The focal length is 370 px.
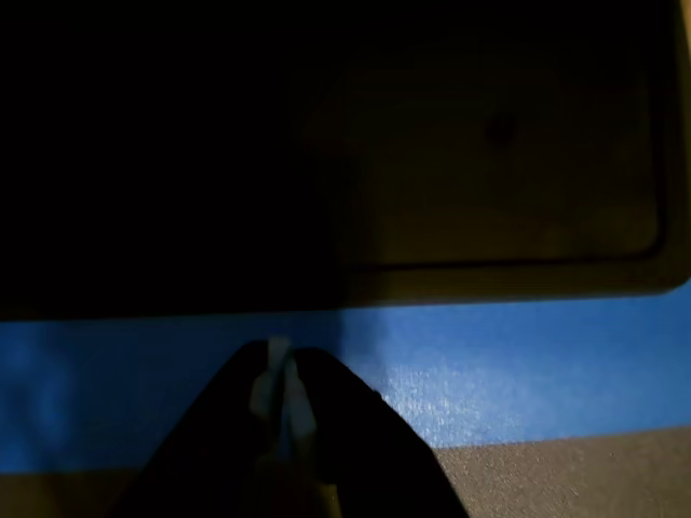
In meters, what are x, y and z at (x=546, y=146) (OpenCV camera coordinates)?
(0.074, -0.044, 0.120)

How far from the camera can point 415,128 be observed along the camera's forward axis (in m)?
0.12

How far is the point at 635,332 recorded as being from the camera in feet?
0.41

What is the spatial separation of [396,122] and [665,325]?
0.11 metres

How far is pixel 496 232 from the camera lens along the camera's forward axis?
121 mm

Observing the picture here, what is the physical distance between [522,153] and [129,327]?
13.8 centimetres

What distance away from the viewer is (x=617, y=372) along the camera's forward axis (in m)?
0.12

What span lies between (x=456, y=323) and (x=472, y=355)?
1.2cm

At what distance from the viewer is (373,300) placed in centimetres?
12.1

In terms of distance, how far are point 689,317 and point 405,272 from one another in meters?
0.10

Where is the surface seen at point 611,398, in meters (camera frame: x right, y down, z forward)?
(0.099, 0.038, 0.125)

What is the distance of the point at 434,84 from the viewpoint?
0.390 feet

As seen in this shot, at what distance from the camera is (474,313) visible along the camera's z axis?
123 millimetres

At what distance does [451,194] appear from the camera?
0.395ft

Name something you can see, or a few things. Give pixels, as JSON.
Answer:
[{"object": "blue strip", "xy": [518, 368]}]
